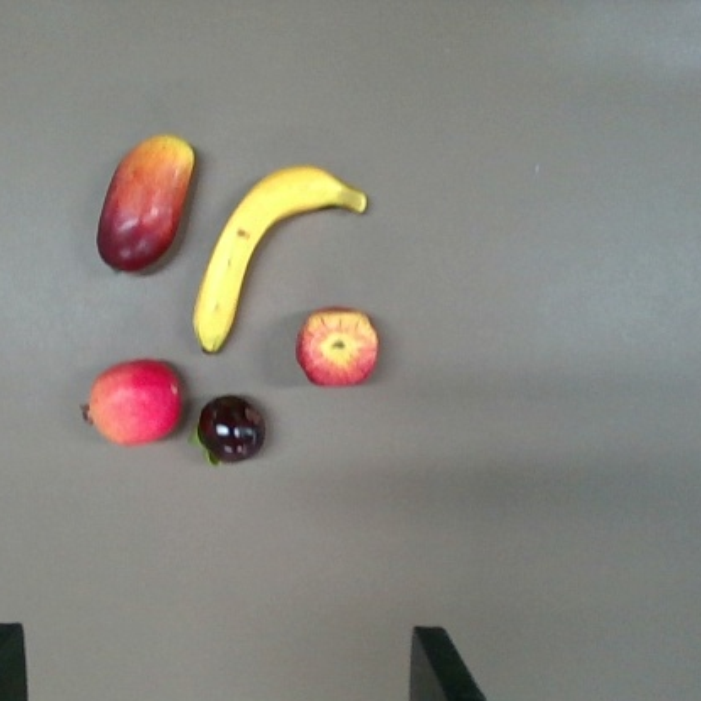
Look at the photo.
The mango @ (x=147, y=203) is offset from the dark fruit @ (x=230, y=426), in the camera's directions, by 6.8 cm to the left, 18.5 cm up and 1.8 cm back.
If the dark fruit @ (x=230, y=426) were picked up and set down at the apple, it would have traveled across the image to the right.
In the photo, the red fruit @ (x=135, y=401) appears, relative to the banana, more to the left.
Sliding the red fruit @ (x=135, y=401) over to the banana would move it in the image in this vertical direction: up.
